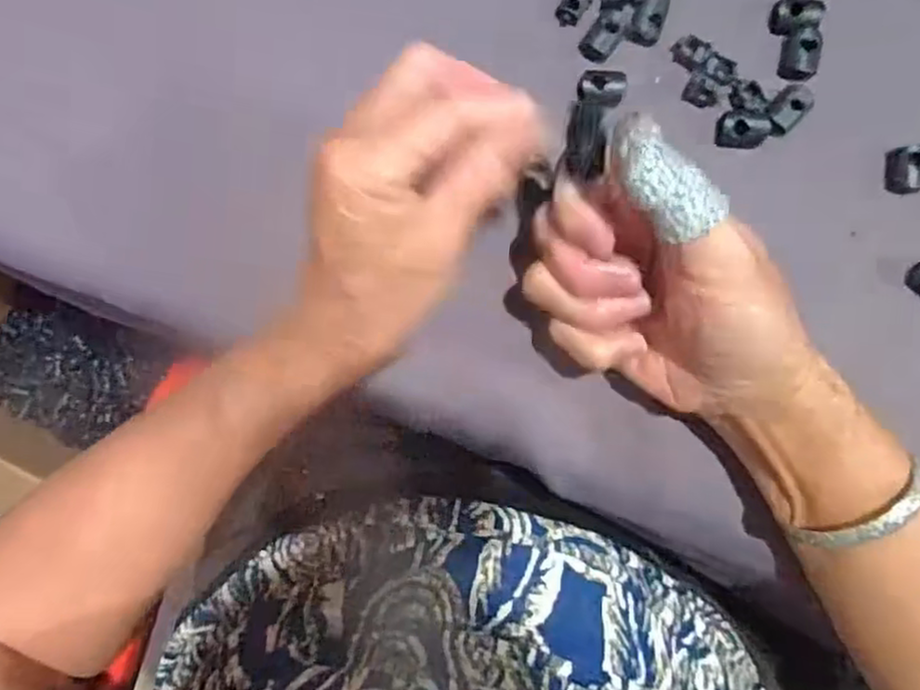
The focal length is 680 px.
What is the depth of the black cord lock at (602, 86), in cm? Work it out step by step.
Edge pixels: (576, 88), (627, 88)
Real span ~ 2.3 cm
Span in the image = 627 - 576 = 51 px
Distance from the camera = focal length * real span / span in the image = 680 * 2.3 / 51 = 30.7 cm
